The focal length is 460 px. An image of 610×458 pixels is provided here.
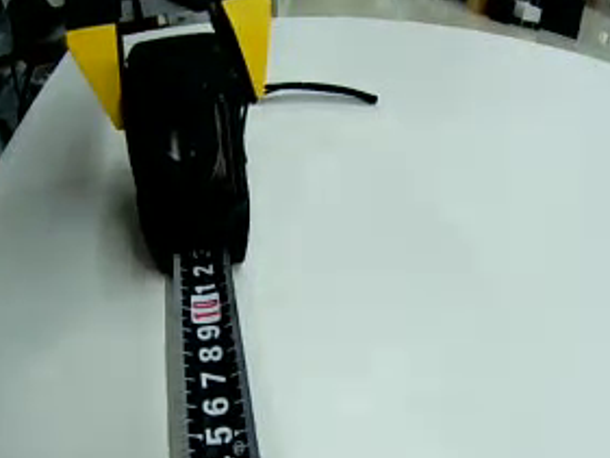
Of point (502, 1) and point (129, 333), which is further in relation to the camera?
point (502, 1)

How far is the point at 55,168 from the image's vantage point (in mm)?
255

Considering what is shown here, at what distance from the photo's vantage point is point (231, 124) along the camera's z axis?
0.557 feet

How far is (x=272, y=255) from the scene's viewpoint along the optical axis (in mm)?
203

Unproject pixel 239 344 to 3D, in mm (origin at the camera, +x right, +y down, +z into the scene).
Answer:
(-22, 39, 152)

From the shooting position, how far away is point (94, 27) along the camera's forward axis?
0.162 meters

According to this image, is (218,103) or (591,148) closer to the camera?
(218,103)

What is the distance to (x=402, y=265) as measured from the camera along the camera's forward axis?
20.4cm

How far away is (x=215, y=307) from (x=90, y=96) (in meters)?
0.264

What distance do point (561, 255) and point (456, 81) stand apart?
0.741ft

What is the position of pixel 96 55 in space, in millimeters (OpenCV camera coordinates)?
(-80, -75, 165)

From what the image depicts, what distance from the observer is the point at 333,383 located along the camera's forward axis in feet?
0.510

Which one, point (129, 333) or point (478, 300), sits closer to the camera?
point (129, 333)

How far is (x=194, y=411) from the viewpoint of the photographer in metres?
0.129

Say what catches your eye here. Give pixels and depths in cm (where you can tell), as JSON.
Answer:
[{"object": "thin black cable", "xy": [337, 90]}, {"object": "pale blade", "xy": [213, 396], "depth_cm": 13.4}]

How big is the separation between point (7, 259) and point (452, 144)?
10.83 inches

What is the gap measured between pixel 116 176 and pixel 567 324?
0.247 metres

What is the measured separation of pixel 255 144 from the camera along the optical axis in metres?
0.276
